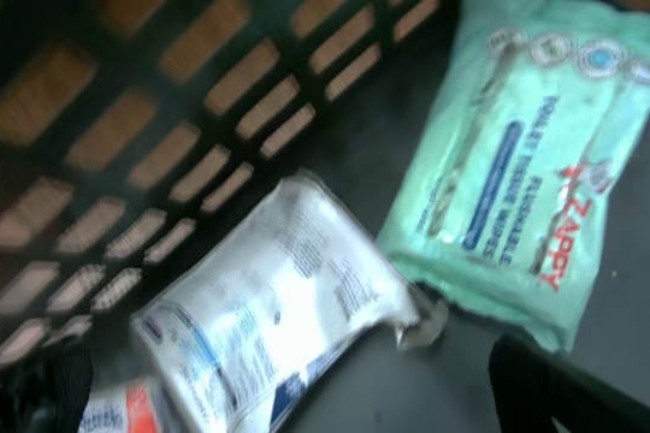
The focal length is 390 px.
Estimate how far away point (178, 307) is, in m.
0.161
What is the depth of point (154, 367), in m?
0.161
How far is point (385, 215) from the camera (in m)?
0.178
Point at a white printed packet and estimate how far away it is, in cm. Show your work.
Position in the image: (282, 302)
Edges: (170, 393), (368, 236)
Apparent size = √((368 - 170)² + (393 - 236)²) = 253 px
Physical size ≈ 10.0 cm
Depth = focal length · physical size / apparent size = 390 · 10.0 / 253 = 15.4 cm
